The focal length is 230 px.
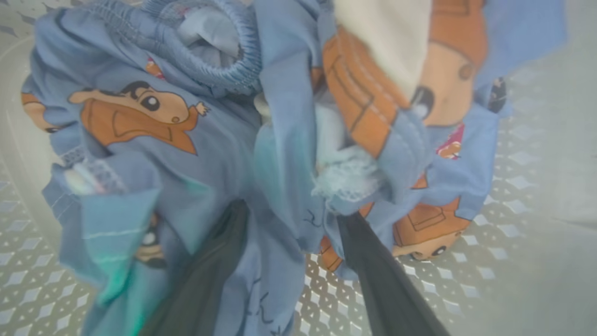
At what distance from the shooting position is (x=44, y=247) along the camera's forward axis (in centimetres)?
10.0

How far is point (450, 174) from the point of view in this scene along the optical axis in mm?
129
